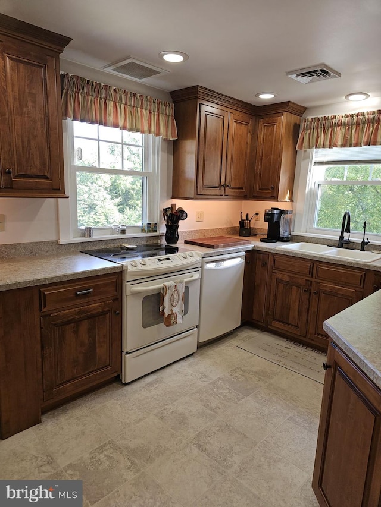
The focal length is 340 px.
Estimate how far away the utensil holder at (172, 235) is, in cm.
329.5
